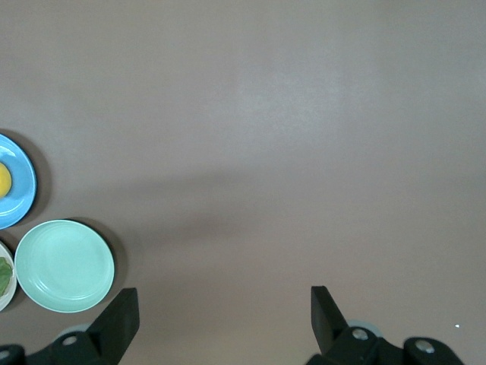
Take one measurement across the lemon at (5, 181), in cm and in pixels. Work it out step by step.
True size ≈ 5.4 cm
Edges: (5, 166), (5, 195)
Size in the image = 195 - 166 = 29 px
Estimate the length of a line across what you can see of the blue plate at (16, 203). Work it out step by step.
True size ≈ 14.8 cm
Edges: (18, 146), (18, 221)
Size in the image = 221 - 146 = 75 px
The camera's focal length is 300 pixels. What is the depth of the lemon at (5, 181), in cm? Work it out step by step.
Depth = focal length * true size / size in the image = 300 * 5.4 / 29 = 55.9 cm
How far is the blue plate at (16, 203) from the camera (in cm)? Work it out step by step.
Depth = focal length * true size / size in the image = 300 * 14.8 / 75 = 59.2 cm
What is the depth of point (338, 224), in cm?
60.0
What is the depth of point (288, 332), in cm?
63.7
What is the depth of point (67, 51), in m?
0.55
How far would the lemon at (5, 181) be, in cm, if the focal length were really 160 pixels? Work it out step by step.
Depth = focal length * true size / size in the image = 160 * 5.4 / 29 = 29.8 cm
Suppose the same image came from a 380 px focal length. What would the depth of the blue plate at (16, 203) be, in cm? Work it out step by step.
Depth = focal length * true size / size in the image = 380 * 14.8 / 75 = 75.0 cm
